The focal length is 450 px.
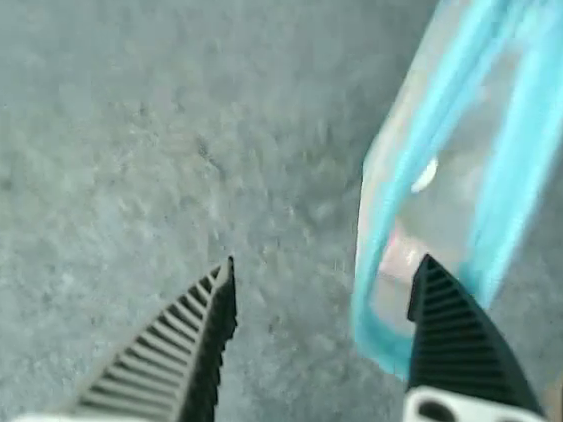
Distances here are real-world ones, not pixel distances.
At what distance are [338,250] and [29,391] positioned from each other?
0.213 m

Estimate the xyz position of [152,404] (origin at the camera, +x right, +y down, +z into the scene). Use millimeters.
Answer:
(-23, 35, 81)

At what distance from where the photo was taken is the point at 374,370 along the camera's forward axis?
273mm

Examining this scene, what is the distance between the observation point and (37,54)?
32.6 centimetres

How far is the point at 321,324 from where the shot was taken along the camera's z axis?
0.278 metres

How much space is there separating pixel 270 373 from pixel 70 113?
0.221m

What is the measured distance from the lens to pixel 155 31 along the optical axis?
32.2 centimetres

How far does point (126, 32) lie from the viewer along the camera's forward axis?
1.062 feet

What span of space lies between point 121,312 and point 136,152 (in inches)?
4.17

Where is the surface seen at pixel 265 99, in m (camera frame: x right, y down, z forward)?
(-0.011, -0.075, 0.307)

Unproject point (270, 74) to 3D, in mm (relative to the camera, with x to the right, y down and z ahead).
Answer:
(-8, -93, 310)

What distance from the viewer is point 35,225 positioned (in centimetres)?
30.1

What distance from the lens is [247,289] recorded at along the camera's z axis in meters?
0.284

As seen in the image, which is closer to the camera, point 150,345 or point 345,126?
point 150,345

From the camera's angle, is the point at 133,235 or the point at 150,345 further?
the point at 133,235

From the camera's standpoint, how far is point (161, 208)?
0.297m

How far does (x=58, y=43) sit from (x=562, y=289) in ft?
1.225

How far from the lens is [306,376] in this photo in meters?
0.274

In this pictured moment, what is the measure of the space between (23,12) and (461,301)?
0.365 meters

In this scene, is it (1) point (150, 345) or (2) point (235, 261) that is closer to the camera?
(1) point (150, 345)

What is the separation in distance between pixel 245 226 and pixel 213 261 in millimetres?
30
